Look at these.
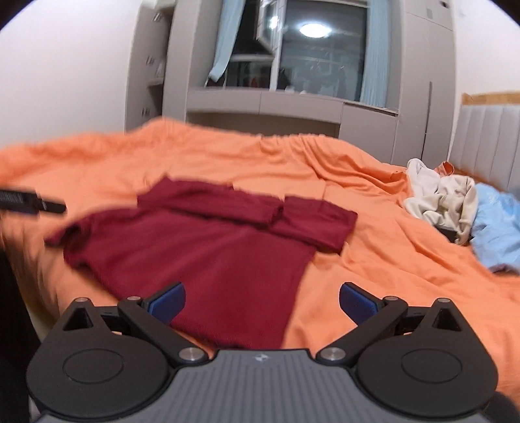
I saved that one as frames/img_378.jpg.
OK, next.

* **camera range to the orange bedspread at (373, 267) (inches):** 13.3
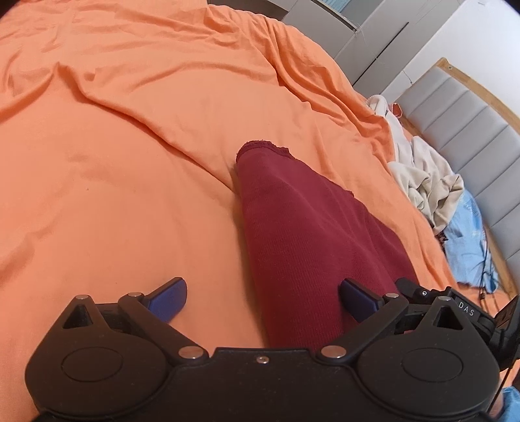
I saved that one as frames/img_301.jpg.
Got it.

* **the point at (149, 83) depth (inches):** 11.0
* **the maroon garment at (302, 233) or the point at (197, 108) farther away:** point at (197, 108)
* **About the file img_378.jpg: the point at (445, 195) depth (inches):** 22.6
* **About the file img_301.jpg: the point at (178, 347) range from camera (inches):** 2.4
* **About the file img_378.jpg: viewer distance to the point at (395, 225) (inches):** 18.8
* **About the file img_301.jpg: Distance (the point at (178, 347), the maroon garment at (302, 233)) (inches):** 4.7
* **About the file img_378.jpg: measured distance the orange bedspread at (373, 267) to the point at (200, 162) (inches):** 33.3
